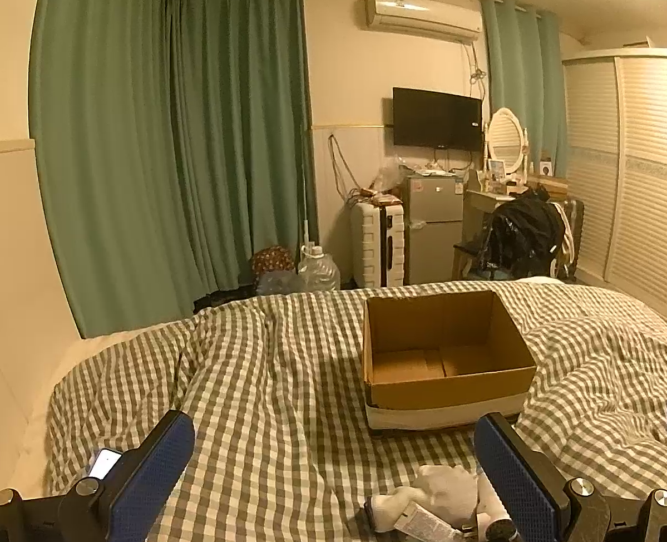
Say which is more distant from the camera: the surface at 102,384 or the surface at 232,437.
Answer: The surface at 102,384
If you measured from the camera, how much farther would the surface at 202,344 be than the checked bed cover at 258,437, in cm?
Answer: Approximately 16.3 cm
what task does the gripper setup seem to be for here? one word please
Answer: packing
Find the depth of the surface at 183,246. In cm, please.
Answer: Approximately 219.8 cm
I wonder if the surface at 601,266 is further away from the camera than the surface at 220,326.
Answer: Yes
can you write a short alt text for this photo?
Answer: a lived-in bedroom with green curtains, seen from between two gripper jaws over a bed.
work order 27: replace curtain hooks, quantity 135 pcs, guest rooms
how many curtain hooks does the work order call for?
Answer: it calls for 135 pcs.
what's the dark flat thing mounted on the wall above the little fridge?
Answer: it's a flat-screen tv.
